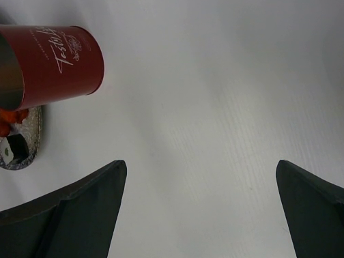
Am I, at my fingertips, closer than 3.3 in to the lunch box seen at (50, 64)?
no
